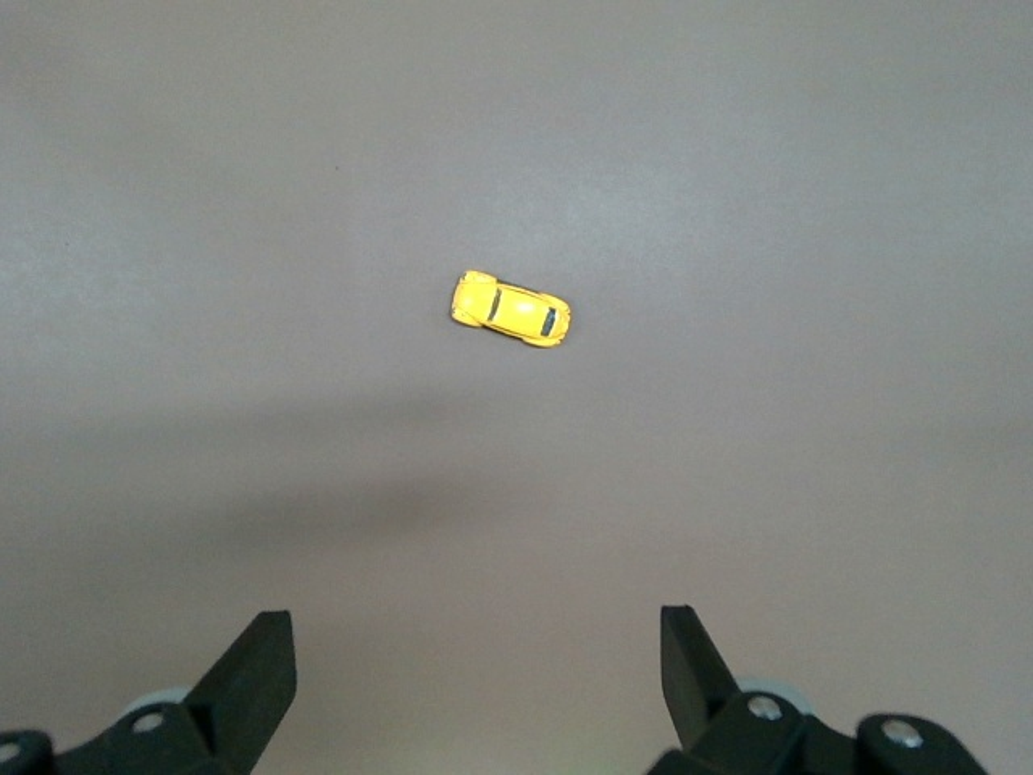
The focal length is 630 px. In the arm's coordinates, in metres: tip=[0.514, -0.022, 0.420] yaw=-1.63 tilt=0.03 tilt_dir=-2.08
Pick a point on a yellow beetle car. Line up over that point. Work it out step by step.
Yellow beetle car: pixel (486, 302)
Where the gripper would land: (492, 396)
Offset right in the picture ≈ -0.003 m
Offset up in the picture ≈ 0.086 m
Picture right, in the arm's axes = (cos(yaw), sin(yaw)) = (cos(-1.63), sin(-1.63)) = (-0.059, -0.998)
Picture up, in the arm's axes = (-sin(yaw), cos(yaw)) = (0.998, -0.059)
Move = offset right × picture right + offset up × picture up = -0.003 × (-0.059, -0.998) + 0.086 × (0.998, -0.059) = (0.086, -0.002) m
Target = tip + move = (0.514, -0.022) + (0.086, -0.002) = (0.600, -0.024) m
Length of the move = √(0.086² + (-0.002)²) = 0.086 m
Lined up already (within 0.02 m)? 0.086 ≥ 0.02, so no
